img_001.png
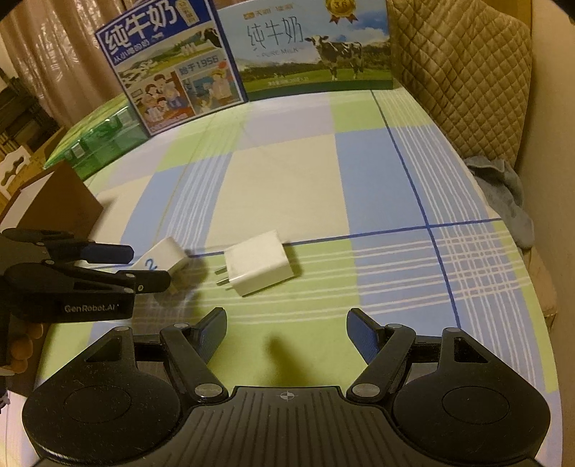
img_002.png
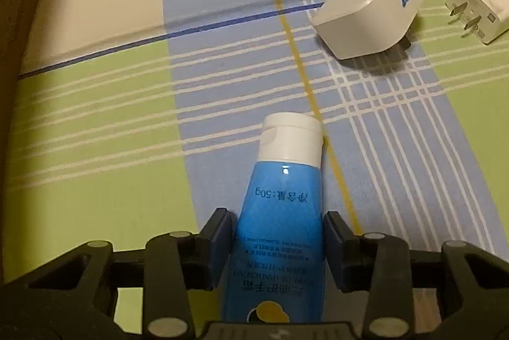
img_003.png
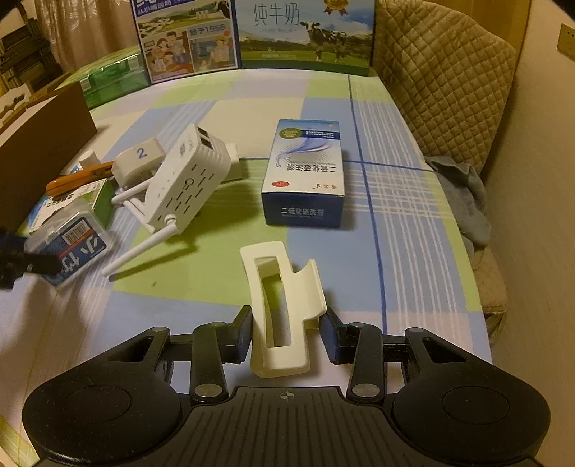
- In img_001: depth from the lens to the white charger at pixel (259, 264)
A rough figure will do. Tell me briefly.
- 22 cm or so.
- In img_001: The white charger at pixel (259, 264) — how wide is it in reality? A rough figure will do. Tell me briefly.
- 5 cm or so.
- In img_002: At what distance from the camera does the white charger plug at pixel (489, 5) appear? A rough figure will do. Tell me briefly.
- 20 cm or so.
